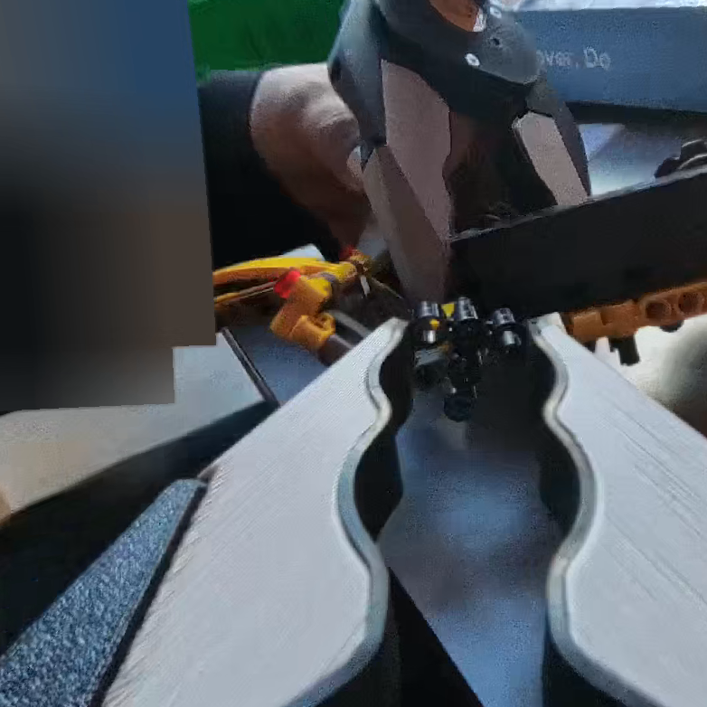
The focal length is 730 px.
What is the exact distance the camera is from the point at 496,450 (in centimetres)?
21.9

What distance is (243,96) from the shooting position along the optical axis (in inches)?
13.20

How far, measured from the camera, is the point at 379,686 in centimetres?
7.0

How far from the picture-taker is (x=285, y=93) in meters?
0.318

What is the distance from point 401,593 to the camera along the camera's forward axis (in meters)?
0.190

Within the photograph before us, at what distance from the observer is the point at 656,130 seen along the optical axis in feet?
1.326
